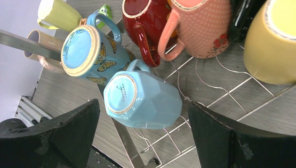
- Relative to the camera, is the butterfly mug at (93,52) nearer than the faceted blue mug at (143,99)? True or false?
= False
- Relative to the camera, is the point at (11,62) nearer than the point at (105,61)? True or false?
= False
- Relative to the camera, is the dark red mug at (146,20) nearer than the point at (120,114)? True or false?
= False
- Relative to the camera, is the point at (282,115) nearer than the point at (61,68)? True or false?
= True
